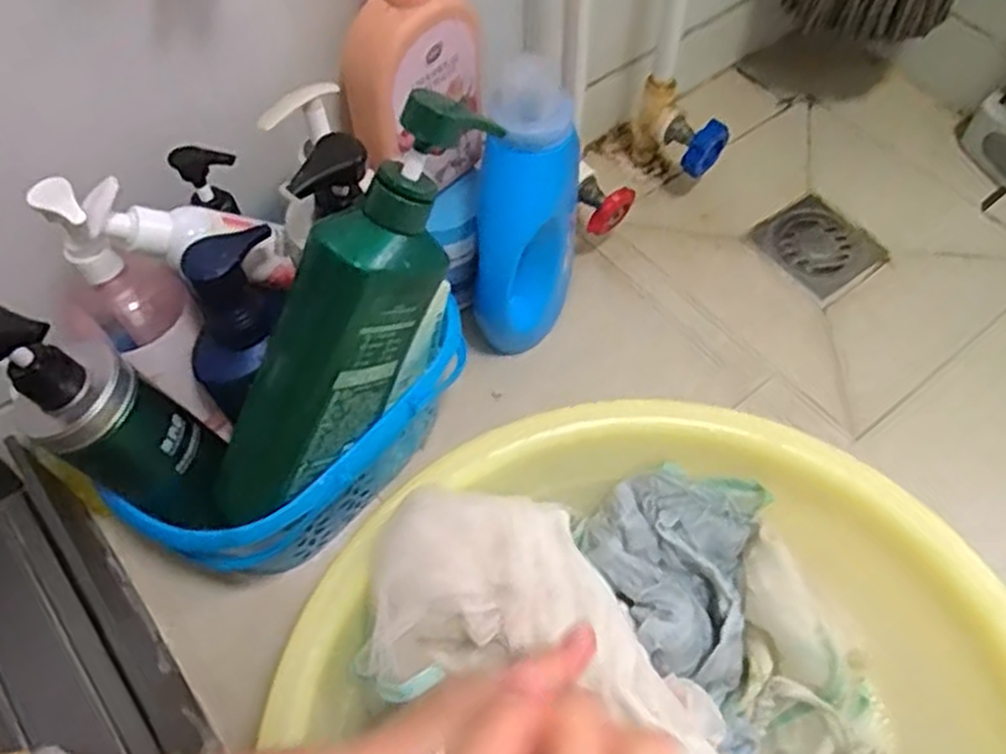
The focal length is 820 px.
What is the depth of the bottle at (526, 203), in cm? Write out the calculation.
Endpoints: (537, 56), (516, 354)
Actual span ≈ 23.2 cm
Apparent span = √((537 - 516)² + (354 - 56)²) = 299 px
Distance = focal length × actual span / apparent span = 820 × 23.2 / 299 = 63.6 cm
